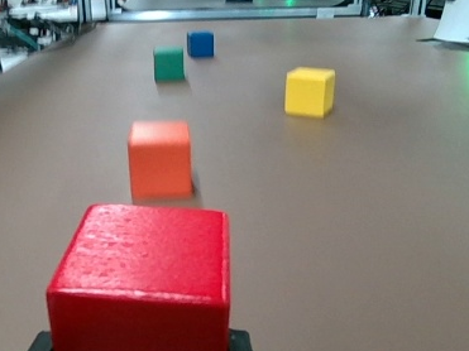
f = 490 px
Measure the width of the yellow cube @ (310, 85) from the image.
About 5.6 cm.

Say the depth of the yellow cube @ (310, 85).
About 58.7 cm.

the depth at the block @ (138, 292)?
About 12.7 cm.

